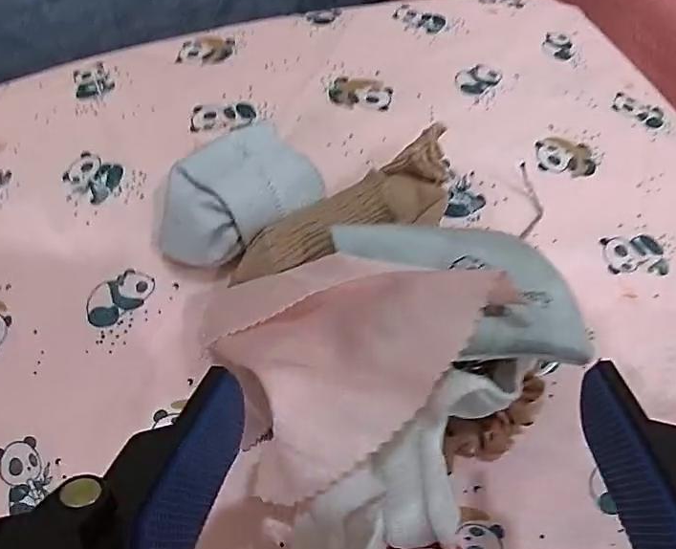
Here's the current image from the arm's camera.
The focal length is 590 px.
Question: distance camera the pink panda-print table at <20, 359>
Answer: About 22.0 cm

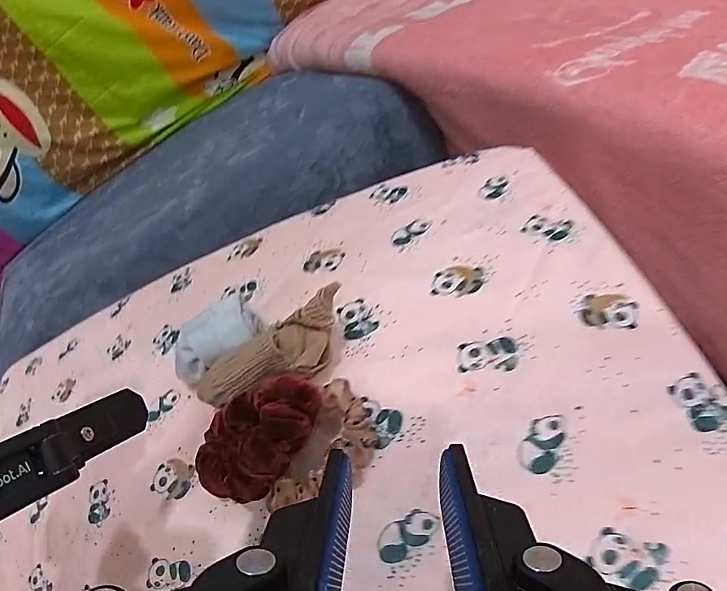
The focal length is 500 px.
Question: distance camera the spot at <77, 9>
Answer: About 64.6 cm

